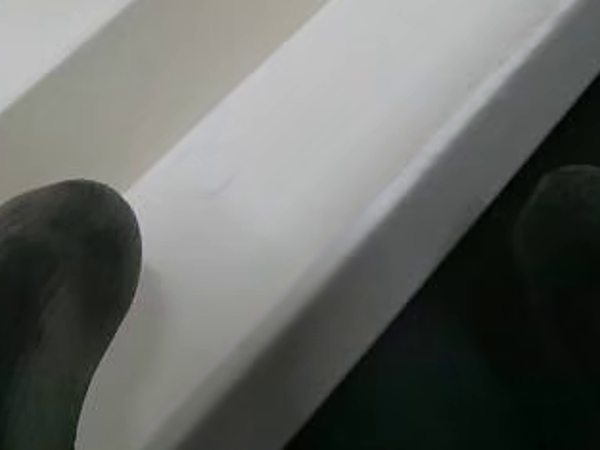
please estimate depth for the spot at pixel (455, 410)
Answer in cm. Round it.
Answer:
11 cm
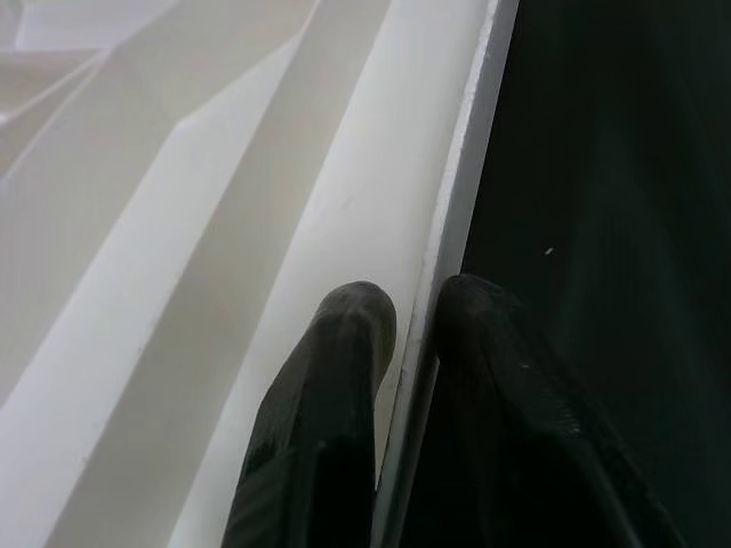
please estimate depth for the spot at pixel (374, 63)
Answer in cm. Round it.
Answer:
18 cm
